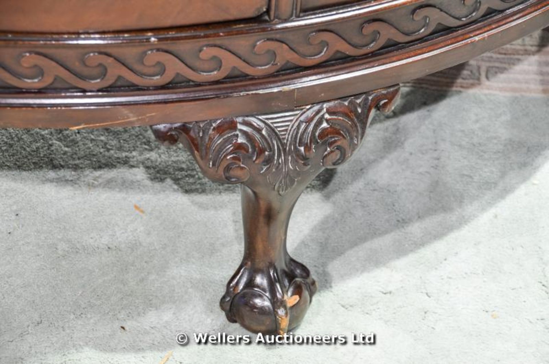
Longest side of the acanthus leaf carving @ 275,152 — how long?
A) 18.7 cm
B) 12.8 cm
A
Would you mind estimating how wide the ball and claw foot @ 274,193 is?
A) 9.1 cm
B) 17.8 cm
B
